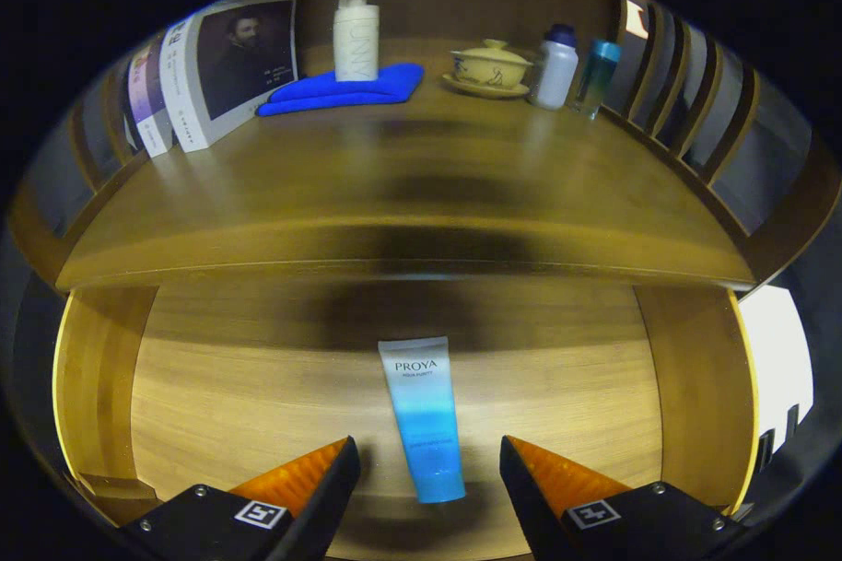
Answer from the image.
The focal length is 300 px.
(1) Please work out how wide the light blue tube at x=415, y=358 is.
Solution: It measures about 3.5 cm.
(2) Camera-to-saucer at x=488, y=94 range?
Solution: Close to 20.0 cm.
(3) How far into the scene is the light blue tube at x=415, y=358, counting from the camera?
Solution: Estimated at 20.2 cm.
